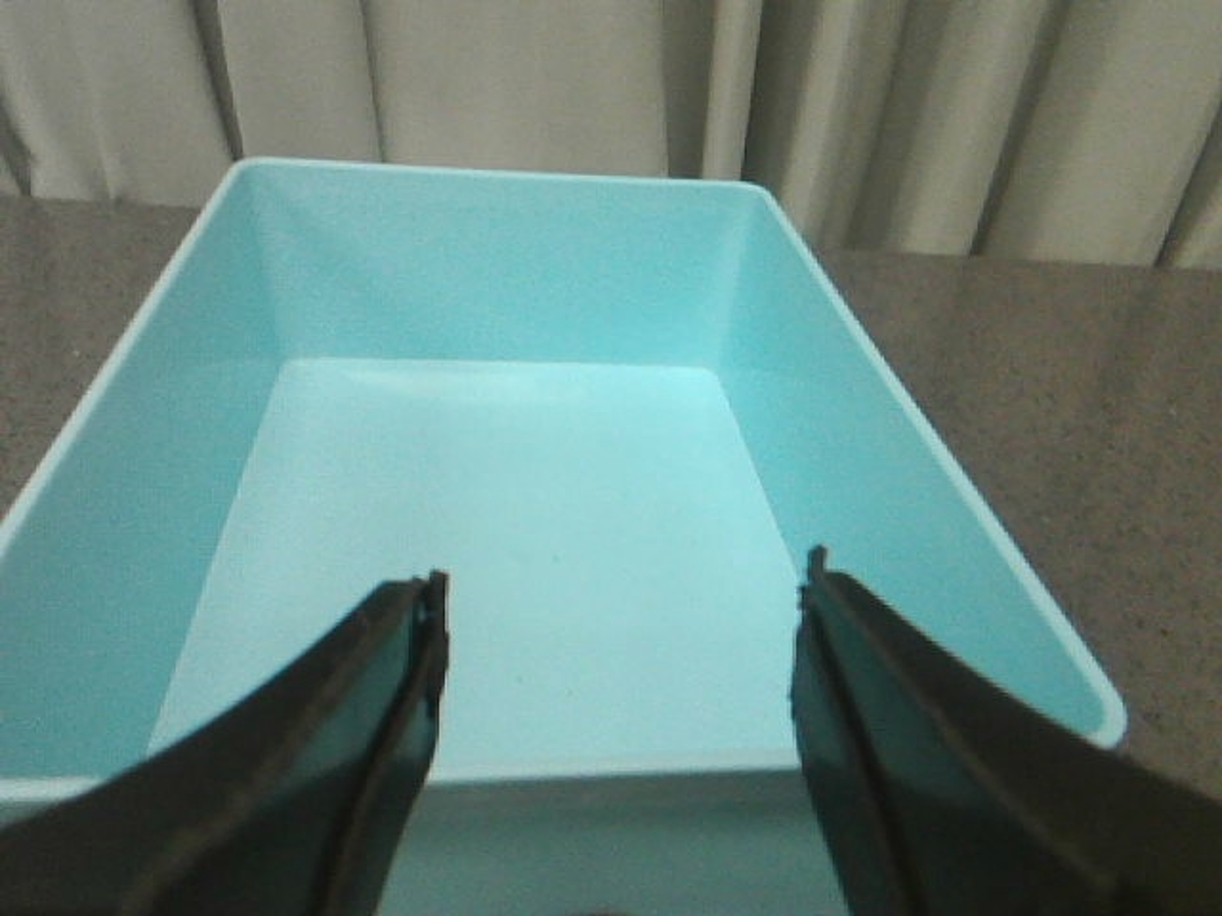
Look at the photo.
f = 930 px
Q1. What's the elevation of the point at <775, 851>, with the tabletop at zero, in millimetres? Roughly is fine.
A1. 66

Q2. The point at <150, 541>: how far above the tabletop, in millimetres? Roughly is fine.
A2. 48

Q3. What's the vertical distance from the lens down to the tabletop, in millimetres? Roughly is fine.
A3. 250

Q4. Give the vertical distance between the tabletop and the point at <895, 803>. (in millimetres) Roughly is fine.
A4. 175

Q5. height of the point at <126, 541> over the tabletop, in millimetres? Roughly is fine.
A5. 60

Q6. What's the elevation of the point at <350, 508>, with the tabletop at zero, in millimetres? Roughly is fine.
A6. 0

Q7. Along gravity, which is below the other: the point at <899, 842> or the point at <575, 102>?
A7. point at <575, 102>

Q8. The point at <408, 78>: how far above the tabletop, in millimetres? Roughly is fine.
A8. 89

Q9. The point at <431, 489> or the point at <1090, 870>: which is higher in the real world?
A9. point at <1090, 870>

